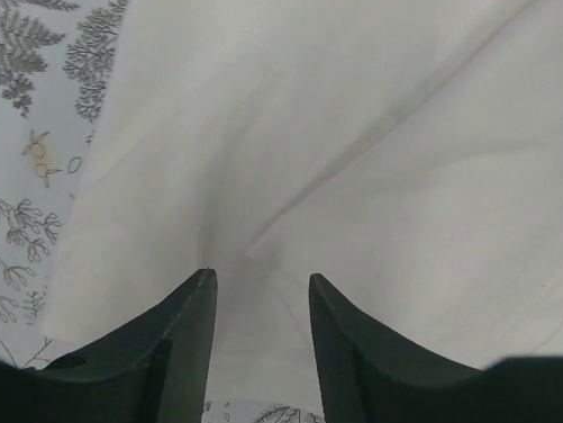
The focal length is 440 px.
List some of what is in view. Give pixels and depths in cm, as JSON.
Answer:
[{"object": "shirt", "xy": [362, 123], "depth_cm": 17.6}]

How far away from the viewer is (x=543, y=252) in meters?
0.189

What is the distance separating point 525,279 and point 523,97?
0.079 m

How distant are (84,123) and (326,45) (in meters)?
0.105

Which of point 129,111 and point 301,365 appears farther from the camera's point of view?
point 301,365

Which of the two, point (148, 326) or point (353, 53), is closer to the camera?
point (148, 326)

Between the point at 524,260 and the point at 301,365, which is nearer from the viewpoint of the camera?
the point at 524,260

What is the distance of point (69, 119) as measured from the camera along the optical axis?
186 millimetres

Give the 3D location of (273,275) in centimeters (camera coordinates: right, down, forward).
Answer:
(-0.4, 2.9, 20.2)

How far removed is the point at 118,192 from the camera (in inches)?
7.69

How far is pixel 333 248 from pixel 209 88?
3.36 inches

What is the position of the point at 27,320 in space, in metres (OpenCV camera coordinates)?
(-0.135, 0.057, 0.225)

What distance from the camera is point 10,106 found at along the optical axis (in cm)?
18.6

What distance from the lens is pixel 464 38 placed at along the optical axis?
16.3 cm

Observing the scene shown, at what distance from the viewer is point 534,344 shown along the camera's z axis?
203 millimetres

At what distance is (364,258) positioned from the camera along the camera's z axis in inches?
7.78

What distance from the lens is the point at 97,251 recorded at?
206mm

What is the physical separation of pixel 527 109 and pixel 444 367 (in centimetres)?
13.2
